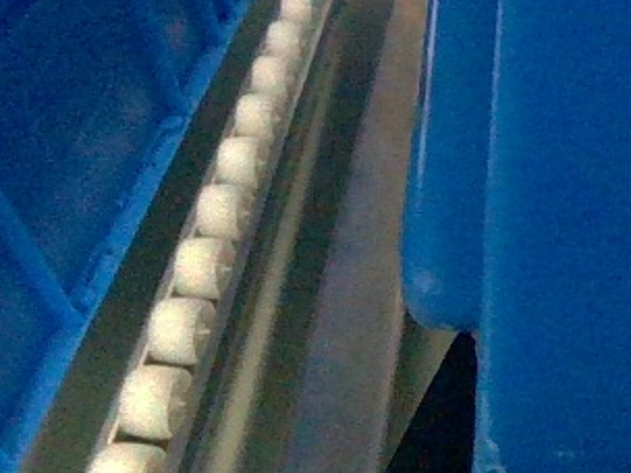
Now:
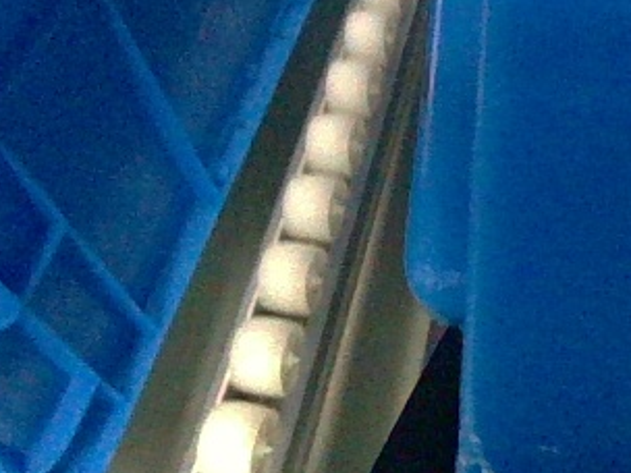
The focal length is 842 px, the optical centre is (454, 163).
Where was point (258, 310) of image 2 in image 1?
[119, 435]
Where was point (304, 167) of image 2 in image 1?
[172, 290]
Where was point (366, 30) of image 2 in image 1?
[238, 156]
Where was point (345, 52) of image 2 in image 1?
[217, 178]
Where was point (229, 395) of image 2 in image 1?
out of view
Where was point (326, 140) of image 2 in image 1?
[195, 263]
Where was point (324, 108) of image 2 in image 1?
[194, 233]
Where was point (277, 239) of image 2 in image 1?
[141, 364]
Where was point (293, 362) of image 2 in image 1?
out of view
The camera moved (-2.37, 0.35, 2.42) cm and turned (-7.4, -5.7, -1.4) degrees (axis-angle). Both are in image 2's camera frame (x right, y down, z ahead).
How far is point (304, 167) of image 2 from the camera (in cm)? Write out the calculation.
In image 1: (172, 290)
Lens distortion: small
Corrected for the turn = (172, 290) rotated by (7.4, 5.7, 1.4) degrees = (263, 173)
Parallax in x = 263 - 304 = -41 px
Pixels from centre = 263 - 454 = -191 px
Depth = (focal length * move right - pixels from centre * move ahead) / parallax = (842 * (-2.37) - (-191) * 2.42) / (-41) = (-1995.54 - (-462.22)) / (-41) = -1533.32 / (-41) = 37.4 cm
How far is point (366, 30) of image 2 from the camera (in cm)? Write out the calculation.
In image 1: (238, 156)
Lens distortion: small
Corrected for the turn = (238, 156) rotated by (7.4, 5.7, 1.4) degrees = (325, 43)
Parallax in x = 325 - 366 = -41 px
Pixels from centre = 325 - 454 = -129 px
Depth = (focal length * move right - pixels from centre * move ahead) / parallax = (842 * (-2.37) - (-129) * 2.42) / (-41) = (-1995.54 - (-312.18)) / (-41) = -1683.36 / (-41) = 41.1 cm
